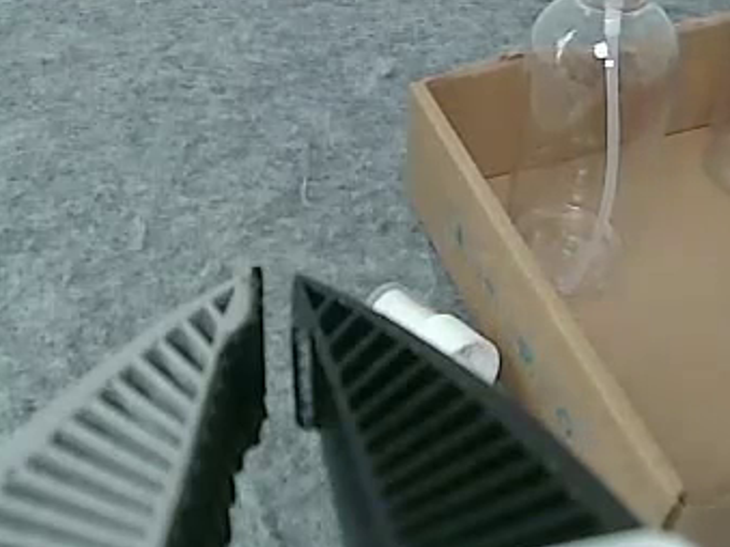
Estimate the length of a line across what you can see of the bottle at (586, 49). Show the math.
True span ≈ 5.0 cm
Opposite edges: (531, 40), (675, 66)
Span in pixels = sqrt((675 - 531)^2 + (66 - 40)^2) = 146 px
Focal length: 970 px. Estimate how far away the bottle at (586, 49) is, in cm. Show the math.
Distance from the camera = focal length * true span / span in pixels = 970 * 5.0 / 146 = 33.2 cm
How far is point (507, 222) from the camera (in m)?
0.329
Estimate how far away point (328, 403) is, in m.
0.112
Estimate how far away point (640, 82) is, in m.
0.330
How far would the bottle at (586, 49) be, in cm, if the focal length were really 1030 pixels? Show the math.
Distance from the camera = focal length * true span / span in pixels = 1030 * 5.0 / 146 = 35.3 cm
